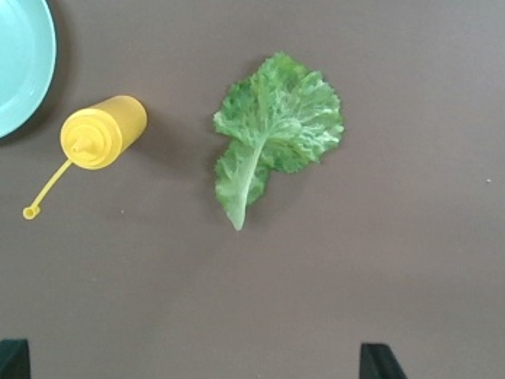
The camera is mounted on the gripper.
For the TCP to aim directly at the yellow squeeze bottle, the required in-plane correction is 9cm to the left and 4cm up.
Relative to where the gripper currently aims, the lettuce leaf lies 6cm to the right and 5cm up.
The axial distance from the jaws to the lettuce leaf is 39cm.
